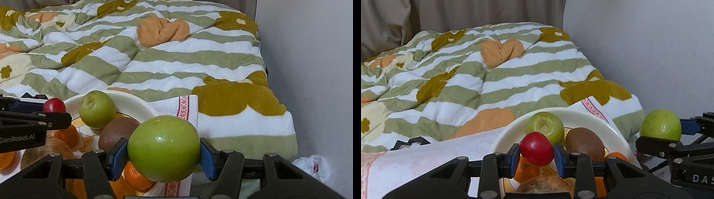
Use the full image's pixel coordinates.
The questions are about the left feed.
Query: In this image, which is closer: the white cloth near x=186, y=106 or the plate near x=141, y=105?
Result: The plate
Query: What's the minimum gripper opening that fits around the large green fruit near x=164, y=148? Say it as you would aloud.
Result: Forty-seven millimetres
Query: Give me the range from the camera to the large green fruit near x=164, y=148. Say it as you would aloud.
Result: One hundred fifteen millimetres
